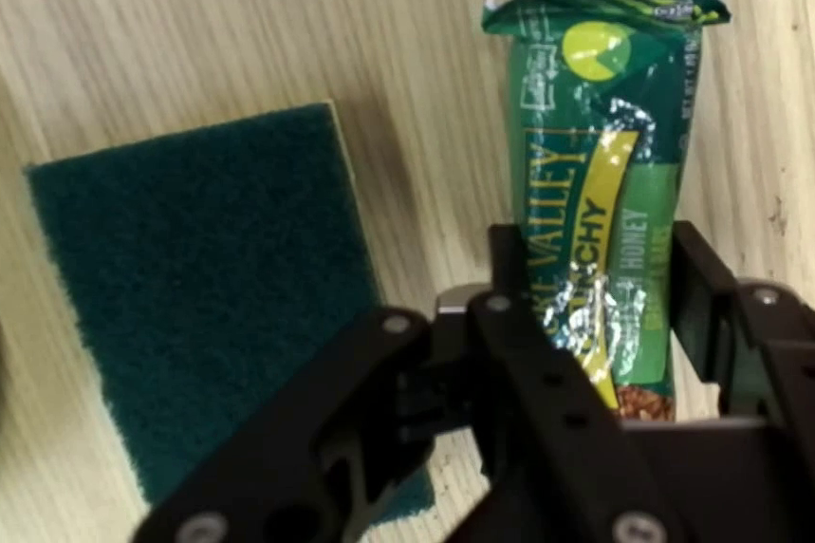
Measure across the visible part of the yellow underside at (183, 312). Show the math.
Real size ≈ 7.0 cm
Edge pixels: (83, 338), (370, 264)
Size in pixels = √((370 - 83)² + (338 - 264)²) = 296 px
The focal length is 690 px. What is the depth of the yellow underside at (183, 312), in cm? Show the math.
Distance from the camera = focal length × real size / size in pixels = 690 × 7.0 / 296 = 16.3 cm
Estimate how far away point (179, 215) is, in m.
0.159
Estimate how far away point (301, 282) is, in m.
0.164
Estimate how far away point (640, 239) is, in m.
0.153
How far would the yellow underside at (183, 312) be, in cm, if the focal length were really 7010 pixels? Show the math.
Distance from the camera = focal length × real size / size in pixels = 7010 × 7.0 / 296 = 165.8 cm
